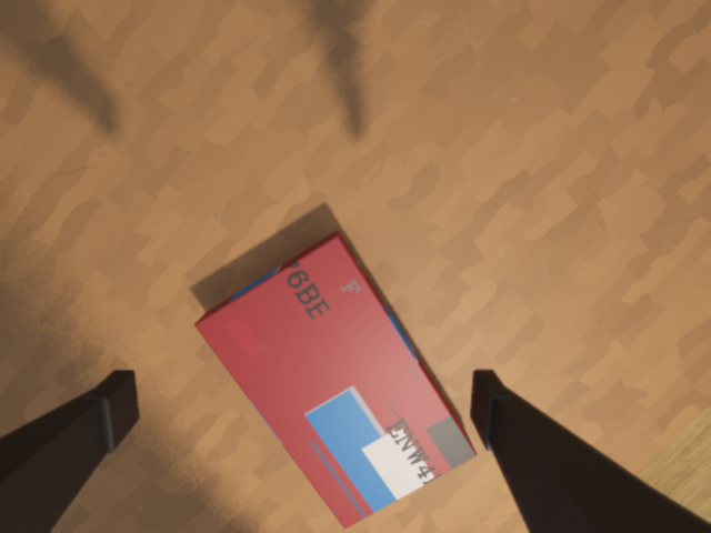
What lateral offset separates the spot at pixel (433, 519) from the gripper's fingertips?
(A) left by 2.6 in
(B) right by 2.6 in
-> B
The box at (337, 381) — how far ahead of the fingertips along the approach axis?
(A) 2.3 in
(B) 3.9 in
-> B
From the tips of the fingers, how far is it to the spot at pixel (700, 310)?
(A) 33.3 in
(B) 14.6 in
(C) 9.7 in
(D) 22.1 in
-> C
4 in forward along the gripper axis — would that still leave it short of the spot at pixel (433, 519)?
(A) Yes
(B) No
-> A
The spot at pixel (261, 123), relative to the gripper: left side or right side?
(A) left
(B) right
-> A
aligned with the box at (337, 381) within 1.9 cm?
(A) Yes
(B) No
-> B
